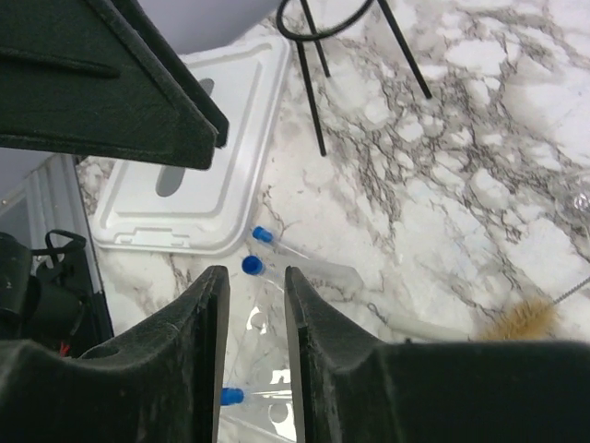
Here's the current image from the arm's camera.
Is the point at 9,55 or is the white lid located at 222,189 the farther one from the camera?
Answer:
The white lid located at 222,189
Which object lies further away from the lens, the point at 176,146 or the point at 176,203?
Answer:
The point at 176,203
Estimate how far from the lens the point at 119,116 is.
Answer:
11.1 cm
Is the point at 270,232 in excess of 20 cm from the lens?
Answer:
Yes
